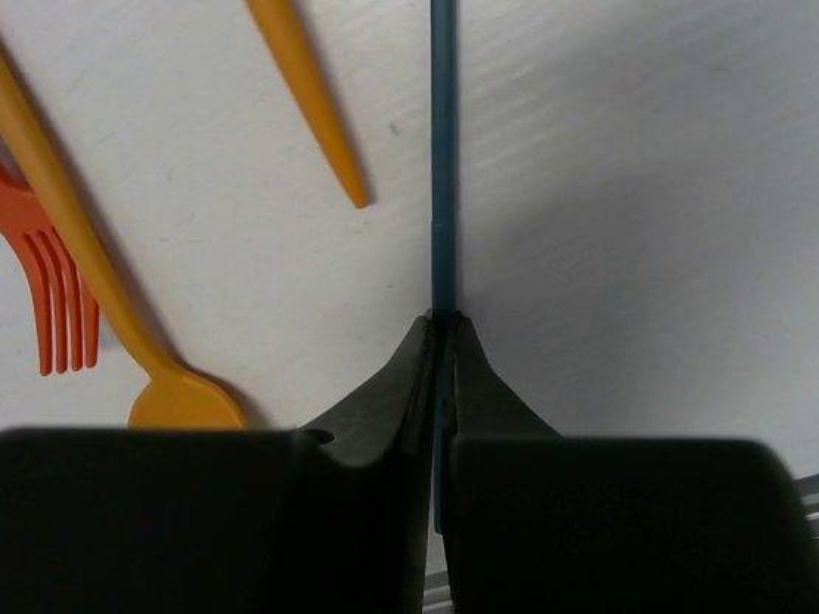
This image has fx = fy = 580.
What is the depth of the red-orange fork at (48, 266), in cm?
15.5
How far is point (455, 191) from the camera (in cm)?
13.0
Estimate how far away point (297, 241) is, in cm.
14.1
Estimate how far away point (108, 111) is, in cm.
13.1
